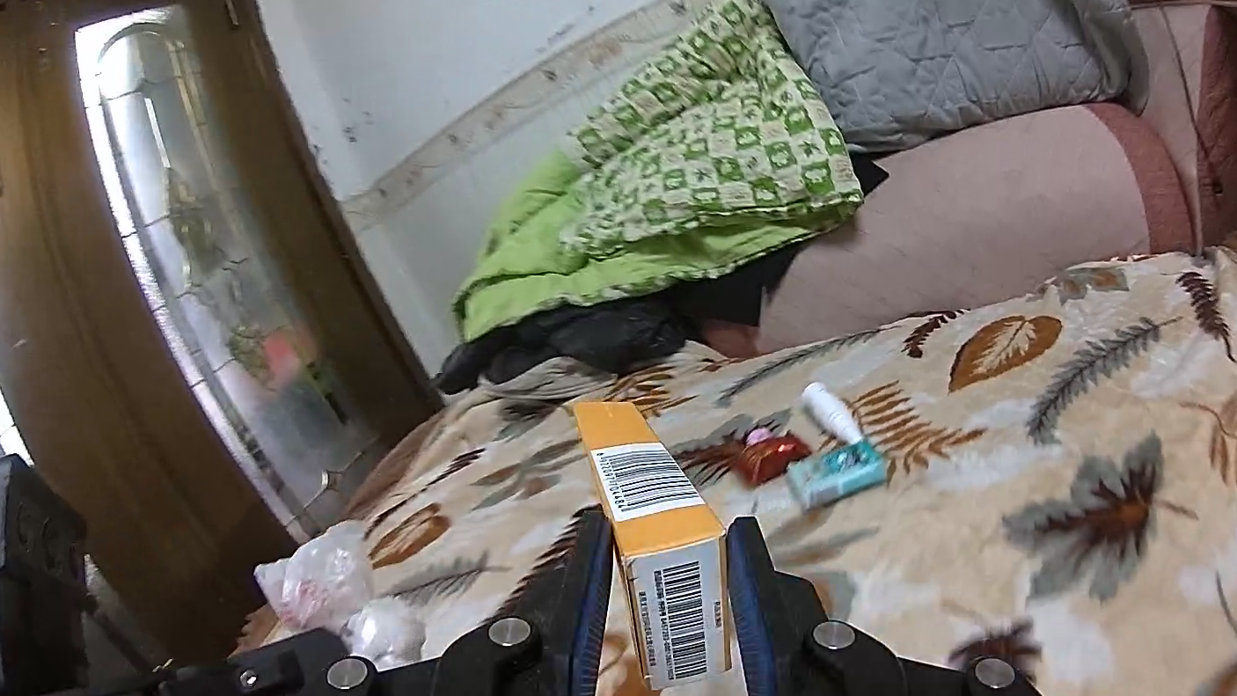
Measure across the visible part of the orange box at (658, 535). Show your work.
Real span ~ 2.4 cm
Opposite edges: (616, 547), (718, 519)
Span in pixels = sqrt((718 - 616)**2 + (547 - 519)**2) = 106 px
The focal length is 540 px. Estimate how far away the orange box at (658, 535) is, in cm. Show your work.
Depth = focal length * real span / span in pixels = 540 * 2.4 / 106 = 12.2 cm
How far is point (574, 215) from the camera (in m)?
0.89
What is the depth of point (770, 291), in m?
0.75
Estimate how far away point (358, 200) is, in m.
1.23
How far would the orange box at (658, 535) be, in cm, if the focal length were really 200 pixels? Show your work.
Depth = focal length * real span / span in pixels = 200 * 2.4 / 106 = 4.5 cm
